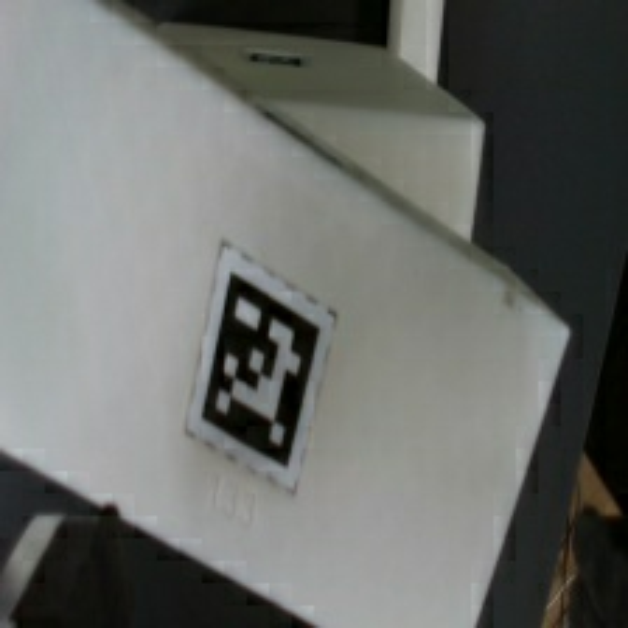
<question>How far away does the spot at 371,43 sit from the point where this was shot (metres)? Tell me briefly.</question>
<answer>The spot at 371,43 is at a depth of 0.250 m.</answer>
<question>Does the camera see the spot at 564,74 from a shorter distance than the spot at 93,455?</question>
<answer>nope</answer>
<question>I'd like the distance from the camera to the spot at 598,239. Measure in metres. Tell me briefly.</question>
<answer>The distance from the camera to the spot at 598,239 is 0.286 m.</answer>
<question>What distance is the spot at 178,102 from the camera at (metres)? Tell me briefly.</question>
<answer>The distance between the lens and the spot at 178,102 is 0.084 m.</answer>
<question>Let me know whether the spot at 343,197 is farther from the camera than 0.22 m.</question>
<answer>nope</answer>
